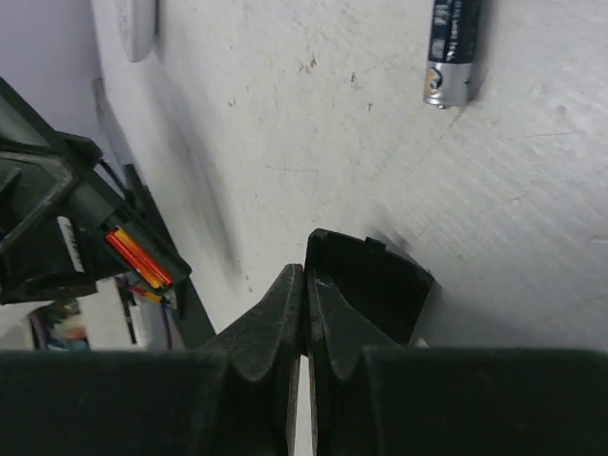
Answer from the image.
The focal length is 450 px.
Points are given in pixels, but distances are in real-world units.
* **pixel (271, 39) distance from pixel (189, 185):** 19.6 centimeters
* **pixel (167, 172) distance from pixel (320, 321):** 34.9 centimeters
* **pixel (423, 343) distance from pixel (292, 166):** 9.1 centimeters
